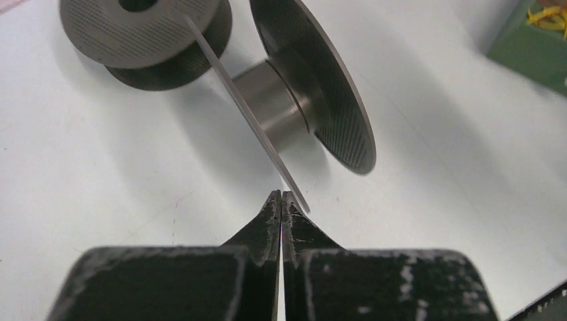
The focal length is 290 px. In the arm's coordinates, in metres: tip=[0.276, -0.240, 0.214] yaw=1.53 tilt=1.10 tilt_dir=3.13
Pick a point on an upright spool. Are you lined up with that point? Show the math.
Upright spool: pixel (287, 107)
Spot straight below the gripper: (294, 214)
Offset right in the image ≈ 0.000 m
Offset up in the image ≈ 0.077 m
Image right, in the arm's axes = (cos(yaw), sin(yaw)) = (cos(1.53), sin(1.53)) = (0.041, 0.999)
Image up, in the arm's axes = (-sin(yaw), cos(yaw)) = (-0.999, 0.041)
Move = offset right · image right + offset up · image up = 0.000 · (0.041, 0.999) + 0.077 · (-0.999, 0.041) = (-0.077, 0.003) m
Target = tip + move = (0.276, -0.240) + (-0.077, 0.003) = (0.199, -0.237) m
Length of the move = √((-0.077)² + 0.003²) = 0.077 m
Lined up (within 0.02 m)? 0.077 ≥ 0.02, so no
